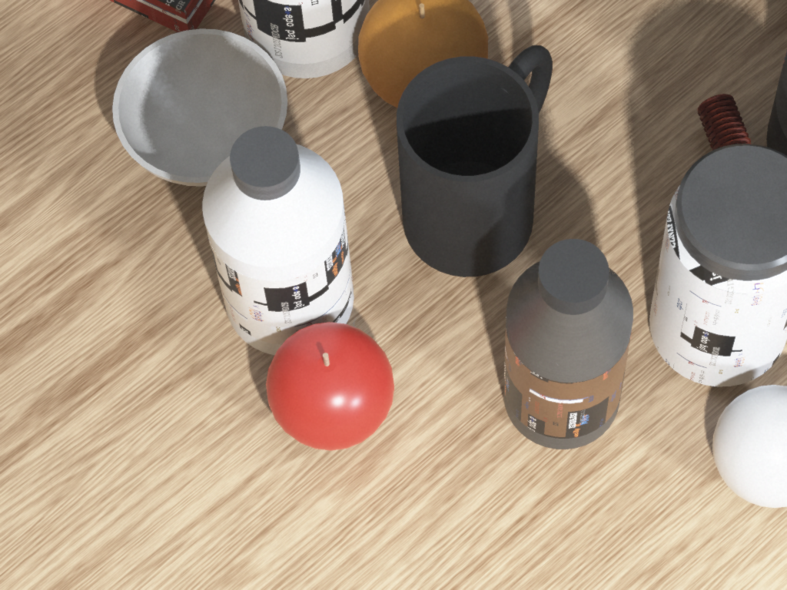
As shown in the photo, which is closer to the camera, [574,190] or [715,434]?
[715,434]

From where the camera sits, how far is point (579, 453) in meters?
1.081

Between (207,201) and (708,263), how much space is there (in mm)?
226

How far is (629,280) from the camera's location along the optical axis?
1118mm

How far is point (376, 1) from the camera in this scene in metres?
1.188

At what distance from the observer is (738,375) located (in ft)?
3.527

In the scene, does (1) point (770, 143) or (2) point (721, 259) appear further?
(1) point (770, 143)

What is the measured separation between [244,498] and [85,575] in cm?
8.2

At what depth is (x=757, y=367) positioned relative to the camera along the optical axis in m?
1.074

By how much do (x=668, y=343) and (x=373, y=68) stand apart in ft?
0.661

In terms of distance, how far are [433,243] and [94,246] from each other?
0.568ft

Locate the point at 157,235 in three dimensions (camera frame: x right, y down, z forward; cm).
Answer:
(-11.9, -3.0, 113.6)

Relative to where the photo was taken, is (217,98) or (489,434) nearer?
(489,434)

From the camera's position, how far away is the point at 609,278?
0.990 meters

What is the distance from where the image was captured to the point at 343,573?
1.061m

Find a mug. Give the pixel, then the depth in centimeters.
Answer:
(471, 139), 112.1 centimeters

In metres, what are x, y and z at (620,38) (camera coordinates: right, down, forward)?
(0.118, -0.133, 1.174)

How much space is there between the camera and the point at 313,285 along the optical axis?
3.419 feet
